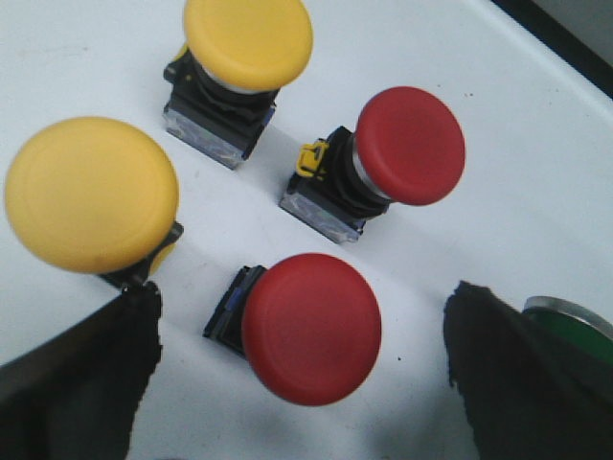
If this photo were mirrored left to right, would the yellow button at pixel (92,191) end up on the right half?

yes

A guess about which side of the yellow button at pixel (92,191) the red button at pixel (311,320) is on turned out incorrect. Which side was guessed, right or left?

left

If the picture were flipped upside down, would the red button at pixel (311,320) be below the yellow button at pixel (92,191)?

no

